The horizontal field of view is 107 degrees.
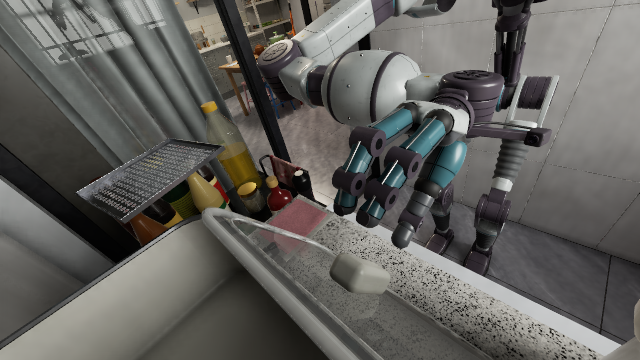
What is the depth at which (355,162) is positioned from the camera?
18.8cm

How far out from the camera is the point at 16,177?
0.586 meters

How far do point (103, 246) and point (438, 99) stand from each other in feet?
3.280

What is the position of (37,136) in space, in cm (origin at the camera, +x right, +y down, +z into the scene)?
(-70.1, -10.8, 59.3)

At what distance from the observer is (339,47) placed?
0.626 metres

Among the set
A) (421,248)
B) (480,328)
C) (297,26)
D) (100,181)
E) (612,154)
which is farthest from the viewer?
(297,26)

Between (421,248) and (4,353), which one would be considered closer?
(4,353)

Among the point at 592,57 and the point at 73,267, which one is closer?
the point at 73,267

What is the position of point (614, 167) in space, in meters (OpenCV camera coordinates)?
(1.169, -0.050, 0.949)

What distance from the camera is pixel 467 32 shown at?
3.363 feet

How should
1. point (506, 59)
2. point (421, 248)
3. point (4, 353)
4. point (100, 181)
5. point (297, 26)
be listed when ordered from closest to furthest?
point (4, 353)
point (421, 248)
point (100, 181)
point (506, 59)
point (297, 26)

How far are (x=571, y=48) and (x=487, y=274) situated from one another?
994 mm

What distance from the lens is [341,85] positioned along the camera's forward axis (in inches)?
16.40

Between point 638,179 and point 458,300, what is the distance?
123.5 centimetres

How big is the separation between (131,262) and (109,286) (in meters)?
0.027

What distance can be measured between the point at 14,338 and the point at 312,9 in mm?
7357

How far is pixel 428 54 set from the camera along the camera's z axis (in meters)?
1.179

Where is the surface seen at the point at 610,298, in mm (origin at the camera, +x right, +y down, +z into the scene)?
(1219, 497, 1003)

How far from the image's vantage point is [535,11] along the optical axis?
0.858 m

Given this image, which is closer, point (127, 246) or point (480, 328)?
point (480, 328)

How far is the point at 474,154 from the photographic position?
1.305 m

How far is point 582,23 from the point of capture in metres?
0.801

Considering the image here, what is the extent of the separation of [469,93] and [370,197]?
248 millimetres
